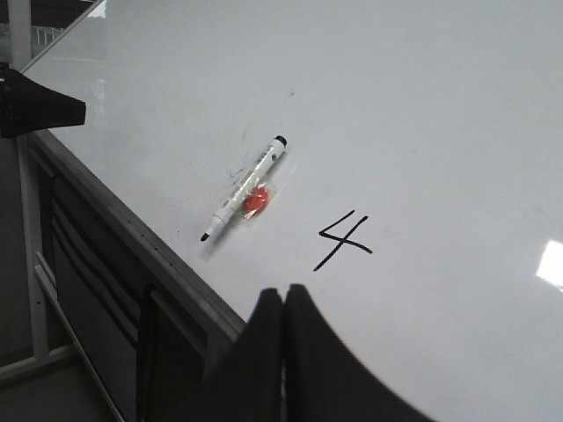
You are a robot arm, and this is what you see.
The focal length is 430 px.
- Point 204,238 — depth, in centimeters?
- Roughly 38.9 cm.
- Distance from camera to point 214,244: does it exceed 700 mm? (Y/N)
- N
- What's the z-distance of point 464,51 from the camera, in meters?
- Its depth is about 0.413 m.
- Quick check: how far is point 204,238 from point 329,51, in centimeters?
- That's roughly 26.7 cm.
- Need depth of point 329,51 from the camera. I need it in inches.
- Its depth is about 19.8 in.
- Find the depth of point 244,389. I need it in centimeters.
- Estimated at 6.8 cm.
